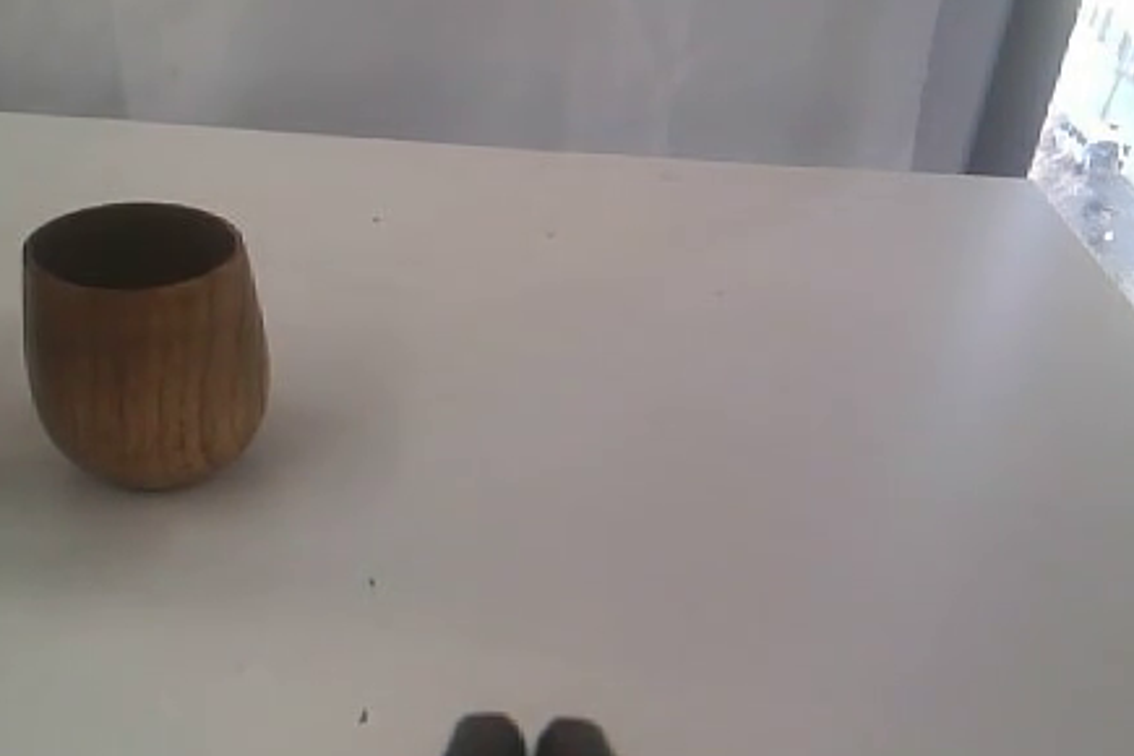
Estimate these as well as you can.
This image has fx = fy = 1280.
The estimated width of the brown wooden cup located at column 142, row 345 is 8.1 centimetres.
